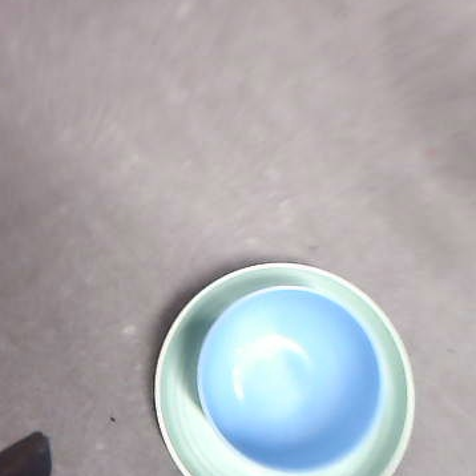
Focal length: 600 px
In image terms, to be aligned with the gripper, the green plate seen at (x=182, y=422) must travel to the right.
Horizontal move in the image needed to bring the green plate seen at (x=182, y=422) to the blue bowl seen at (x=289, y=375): right.
